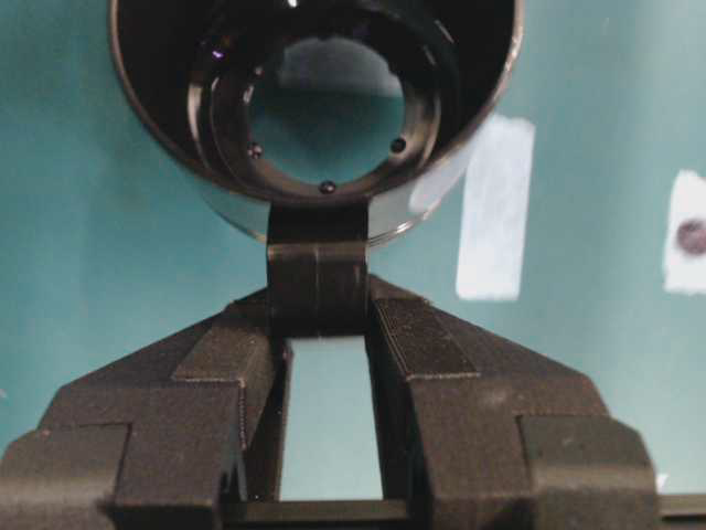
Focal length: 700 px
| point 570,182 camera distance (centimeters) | 20.0 |
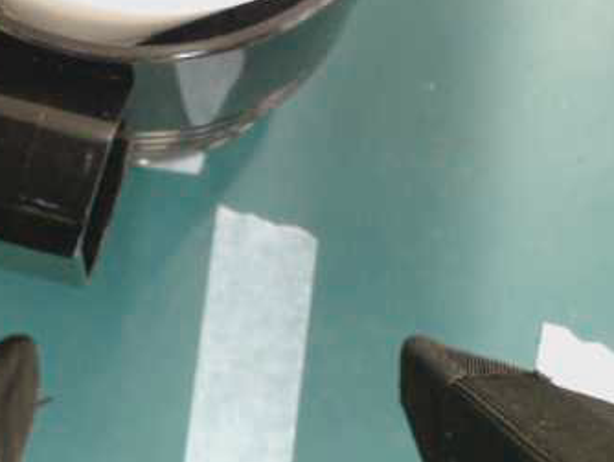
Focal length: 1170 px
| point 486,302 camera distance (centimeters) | 20.0 |
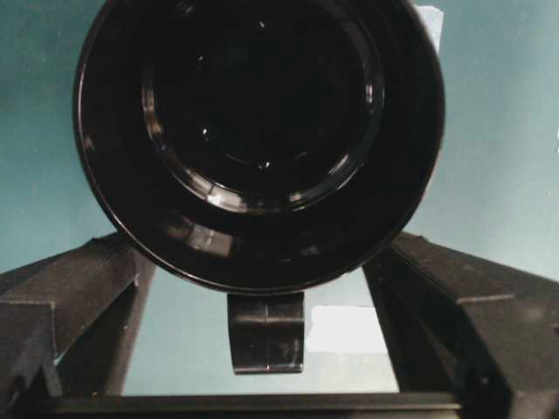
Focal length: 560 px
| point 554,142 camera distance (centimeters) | 17.5 |
